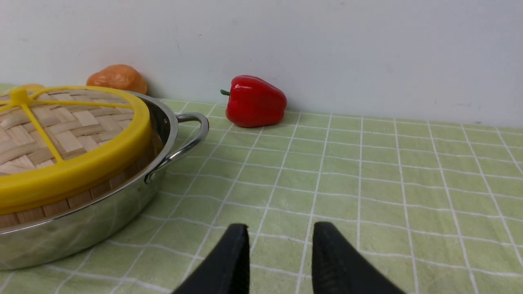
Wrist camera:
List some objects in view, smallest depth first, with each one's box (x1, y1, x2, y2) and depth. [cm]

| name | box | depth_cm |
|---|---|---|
| silver metal pot | [0, 92, 209, 270] | 30.0 |
| yellow woven basket | [0, 86, 161, 228] | 32.1 |
| red bell pepper | [220, 75, 287, 128] | 52.9 |

